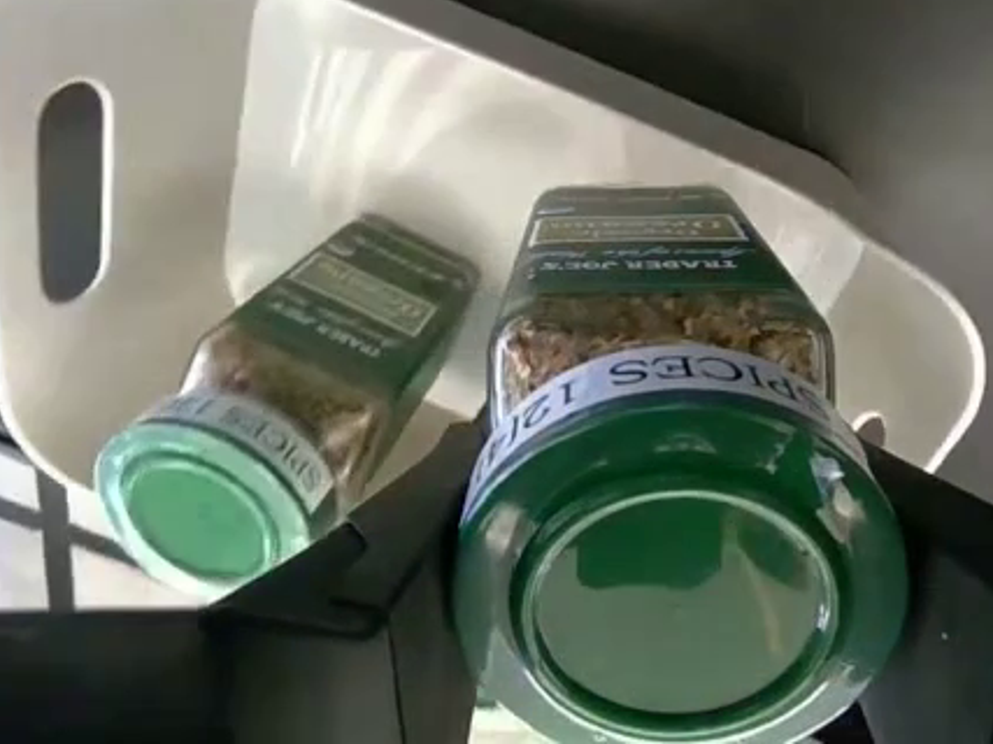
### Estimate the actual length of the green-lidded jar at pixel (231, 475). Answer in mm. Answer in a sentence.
Based on the photo, the length of the green-lidded jar at pixel (231, 475) is estimated at 108 millimetres.

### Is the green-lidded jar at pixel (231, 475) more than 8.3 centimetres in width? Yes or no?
no

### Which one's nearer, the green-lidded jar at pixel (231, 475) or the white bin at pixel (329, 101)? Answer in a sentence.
Of the white bin at pixel (329, 101) and the green-lidded jar at pixel (231, 475), the one nearer the lens is the green-lidded jar.

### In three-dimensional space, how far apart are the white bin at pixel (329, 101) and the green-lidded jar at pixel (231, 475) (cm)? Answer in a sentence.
The 3D distance between the white bin at pixel (329, 101) and the green-lidded jar at pixel (231, 475) comes to 11.7 centimetres.

